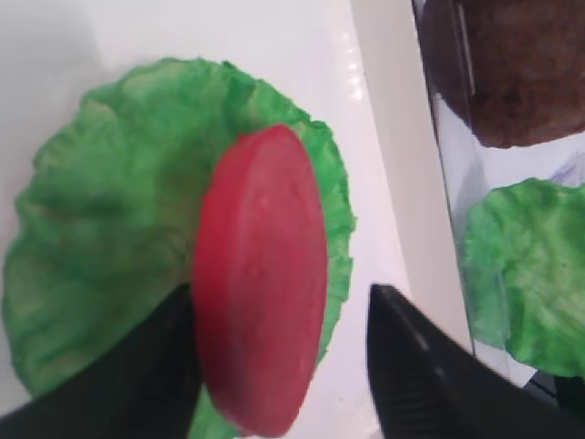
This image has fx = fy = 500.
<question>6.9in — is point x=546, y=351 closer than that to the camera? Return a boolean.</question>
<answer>false</answer>
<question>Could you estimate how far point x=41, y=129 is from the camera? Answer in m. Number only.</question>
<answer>0.134</answer>
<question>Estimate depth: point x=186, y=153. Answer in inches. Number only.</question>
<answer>5.4</answer>
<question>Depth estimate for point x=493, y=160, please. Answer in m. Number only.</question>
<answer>0.271</answer>
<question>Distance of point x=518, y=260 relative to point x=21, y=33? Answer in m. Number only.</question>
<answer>0.232</answer>
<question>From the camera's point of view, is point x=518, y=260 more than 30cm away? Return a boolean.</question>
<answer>false</answer>
